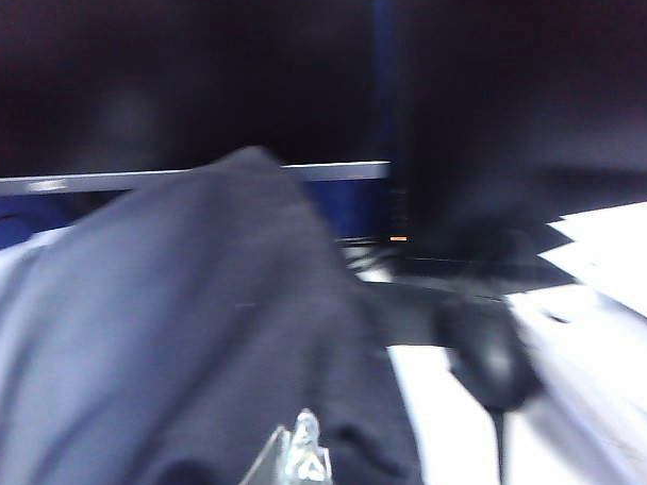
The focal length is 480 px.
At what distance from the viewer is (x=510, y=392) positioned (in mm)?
355

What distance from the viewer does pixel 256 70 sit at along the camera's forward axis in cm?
41.3

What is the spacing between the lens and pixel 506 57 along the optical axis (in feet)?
1.259

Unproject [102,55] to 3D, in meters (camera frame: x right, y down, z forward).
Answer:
(-0.185, -0.157, 0.412)

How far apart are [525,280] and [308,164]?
242mm

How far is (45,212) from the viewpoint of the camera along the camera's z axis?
18.53 inches

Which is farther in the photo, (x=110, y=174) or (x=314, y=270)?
(x=110, y=174)

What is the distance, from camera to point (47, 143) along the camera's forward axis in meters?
0.444

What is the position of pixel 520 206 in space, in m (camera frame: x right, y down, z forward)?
(0.184, -0.033, 0.447)

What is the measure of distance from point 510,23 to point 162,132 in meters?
0.304

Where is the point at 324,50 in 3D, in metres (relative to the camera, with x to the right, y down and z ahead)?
(0.001, -0.160, 0.404)

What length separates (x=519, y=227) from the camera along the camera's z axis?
0.458 metres

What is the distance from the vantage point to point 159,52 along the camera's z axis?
1.344 feet

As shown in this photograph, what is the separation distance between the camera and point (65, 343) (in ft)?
0.797

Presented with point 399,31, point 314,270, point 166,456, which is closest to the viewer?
point 166,456

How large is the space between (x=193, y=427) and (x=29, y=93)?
38.0 cm

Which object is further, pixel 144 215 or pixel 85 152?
pixel 85 152

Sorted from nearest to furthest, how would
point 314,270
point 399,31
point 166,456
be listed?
1. point 166,456
2. point 314,270
3. point 399,31

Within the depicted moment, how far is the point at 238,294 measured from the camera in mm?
228

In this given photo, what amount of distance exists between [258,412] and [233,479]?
23mm

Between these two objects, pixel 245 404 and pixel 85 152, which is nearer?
pixel 245 404

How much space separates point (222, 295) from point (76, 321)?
8.2 cm

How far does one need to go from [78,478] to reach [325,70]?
339mm
